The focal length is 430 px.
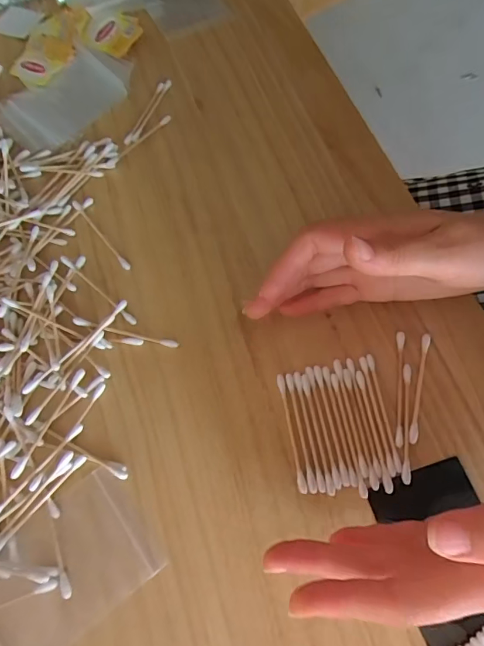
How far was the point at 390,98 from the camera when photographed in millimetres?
1238

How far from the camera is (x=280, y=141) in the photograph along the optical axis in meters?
0.356

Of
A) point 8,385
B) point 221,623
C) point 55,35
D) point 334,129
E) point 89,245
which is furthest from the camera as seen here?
point 55,35

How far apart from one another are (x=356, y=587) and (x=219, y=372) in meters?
0.139

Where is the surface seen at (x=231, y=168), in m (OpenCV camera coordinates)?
(-0.009, -0.125, 0.342)

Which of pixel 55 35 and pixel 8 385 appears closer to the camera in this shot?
pixel 8 385

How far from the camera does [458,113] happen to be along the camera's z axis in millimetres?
1280

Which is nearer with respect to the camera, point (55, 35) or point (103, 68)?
point (103, 68)

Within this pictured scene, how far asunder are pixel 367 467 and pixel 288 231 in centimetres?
17.0

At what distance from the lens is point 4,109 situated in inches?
14.09

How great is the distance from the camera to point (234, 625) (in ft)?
0.781

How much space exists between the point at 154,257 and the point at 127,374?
0.291 ft

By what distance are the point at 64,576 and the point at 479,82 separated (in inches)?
57.69

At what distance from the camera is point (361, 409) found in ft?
0.894

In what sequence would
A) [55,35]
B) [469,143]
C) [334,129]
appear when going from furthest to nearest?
1. [469,143]
2. [55,35]
3. [334,129]

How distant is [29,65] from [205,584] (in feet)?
1.450

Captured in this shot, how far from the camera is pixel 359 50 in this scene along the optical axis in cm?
109.8

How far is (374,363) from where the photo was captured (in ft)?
0.927

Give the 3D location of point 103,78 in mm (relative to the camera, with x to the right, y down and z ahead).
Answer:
(-122, -215, 366)

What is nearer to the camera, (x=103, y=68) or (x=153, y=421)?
(x=153, y=421)

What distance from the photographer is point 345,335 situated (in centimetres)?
29.0

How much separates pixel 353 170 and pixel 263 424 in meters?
0.213

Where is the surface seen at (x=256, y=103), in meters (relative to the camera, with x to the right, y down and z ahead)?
(0.012, -0.194, 0.373)
